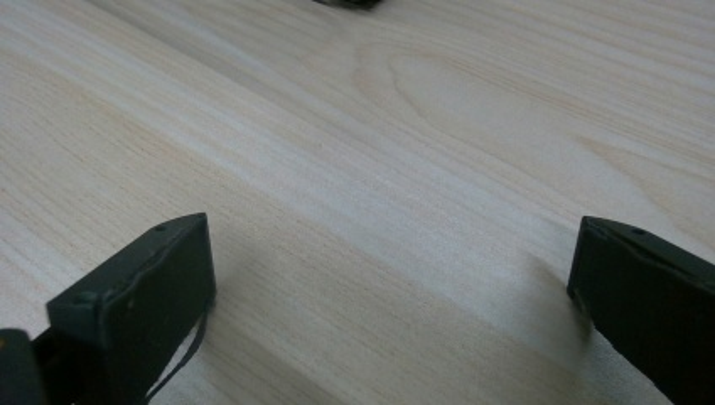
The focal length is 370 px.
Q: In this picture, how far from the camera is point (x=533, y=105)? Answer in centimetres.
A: approx. 12.6 cm
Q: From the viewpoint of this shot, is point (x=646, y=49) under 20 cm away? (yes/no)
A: yes
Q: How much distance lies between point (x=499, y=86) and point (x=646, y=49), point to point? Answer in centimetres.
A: approx. 6.3 cm
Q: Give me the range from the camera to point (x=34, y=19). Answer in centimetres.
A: approx. 14.8 cm
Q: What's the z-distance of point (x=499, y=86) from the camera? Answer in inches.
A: approx. 5.1 in
